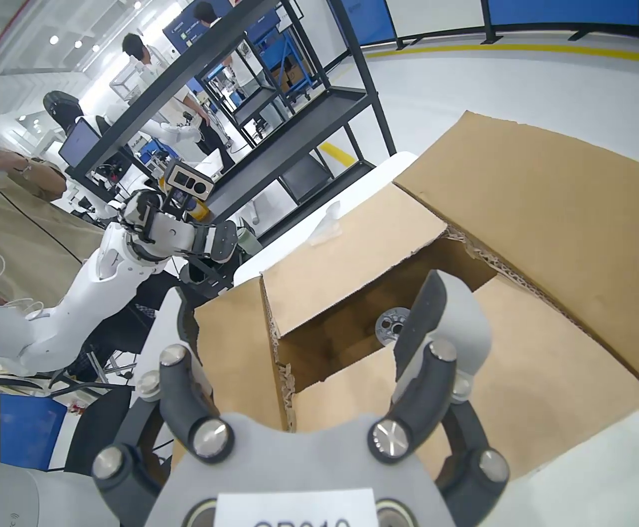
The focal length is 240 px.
What's the distance from my viewpoint to pixel [391, 325] (centimetres)? Return JSON.
=> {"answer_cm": 31.8}
Can you tell if pixel [529, 245] is closer to the camera than pixel [195, 212]? Return JSON.
=> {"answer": true}
Pixel [294, 378] closer than 60 cm to the lens? Return JSON.
=> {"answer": true}
i need the depth for pixel [551, 208]
(Unit: centimetres) Return JSON.
=> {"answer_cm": 18.0}
Between pixel [167, 125] and pixel [322, 180], what's closest to the camera? Return JSON.
=> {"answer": "pixel [167, 125]"}
Straight-line distance, pixel [167, 125] to pixel [551, 208] (centimetres)? Return JSON.
=> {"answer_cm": 161.6}
